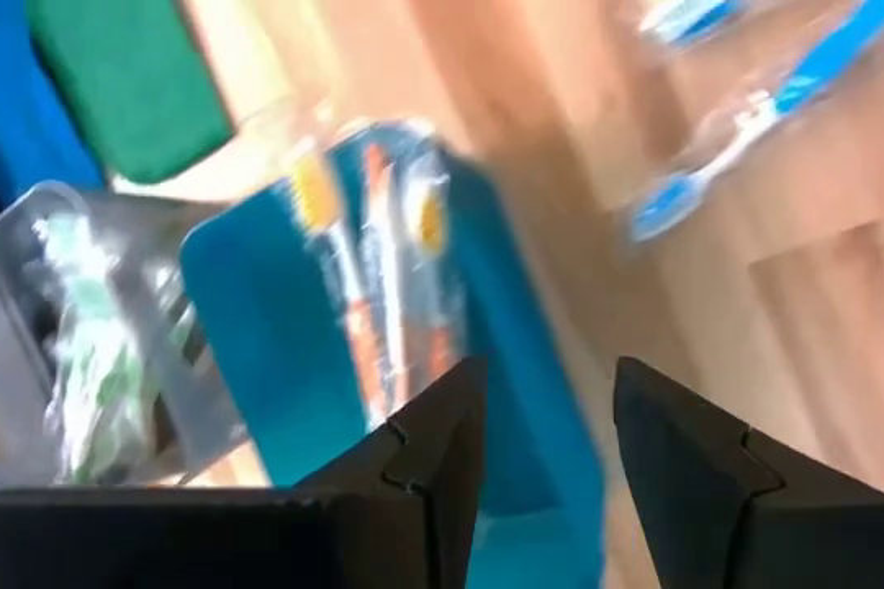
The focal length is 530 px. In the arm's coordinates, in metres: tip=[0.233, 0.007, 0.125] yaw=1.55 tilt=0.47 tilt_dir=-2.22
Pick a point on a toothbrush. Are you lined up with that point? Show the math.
Toothbrush: pixel (673, 202)
Where the gripper would land: (642, 322)
Error right in the picture ~ 0.012 m
Error up in the picture ~ 0.048 m
Picture right, in the arm's axes = (cos(yaw), sin(yaw)) = (cos(1.55), sin(1.55)) = (0.021, 1.000)
Picture up, in the arm's axes = (-sin(yaw), cos(yaw)) = (-1.000, 0.021)
Move = error right * picture right + error up * picture up = 0.012 * (0.021, 1.000) + 0.048 * (-1.000, 0.021) = (-0.048, 0.013) m
Target = tip + move = (0.233, 0.007) + (-0.048, 0.013) = (0.185, 0.020) m
Length of the move = sqrt((-0.048)**2 + 0.013**2) = 0.050 m
Lined up (within 0.02 m)? 0.050 >= 0.02, so no
